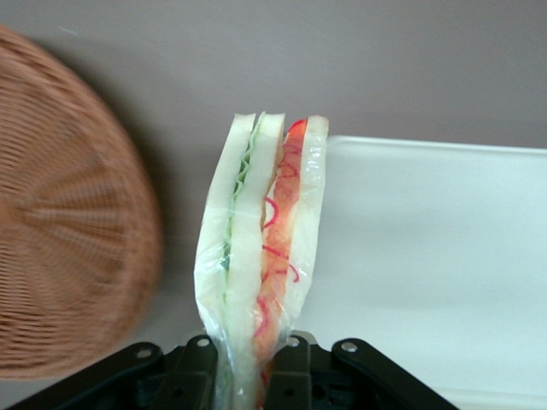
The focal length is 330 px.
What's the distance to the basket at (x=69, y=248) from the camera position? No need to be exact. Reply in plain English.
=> Looks like 30 centimeters.
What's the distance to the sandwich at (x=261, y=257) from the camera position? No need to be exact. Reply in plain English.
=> Looks like 12 centimeters.
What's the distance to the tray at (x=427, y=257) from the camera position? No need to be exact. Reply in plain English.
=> Looks like 30 centimeters.
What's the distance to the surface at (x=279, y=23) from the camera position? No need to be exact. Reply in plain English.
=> Looks like 25 centimeters.
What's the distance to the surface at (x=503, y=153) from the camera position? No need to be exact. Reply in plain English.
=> Looks like 27 centimeters.
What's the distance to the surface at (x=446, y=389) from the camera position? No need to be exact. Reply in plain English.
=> Looks like 34 centimeters.
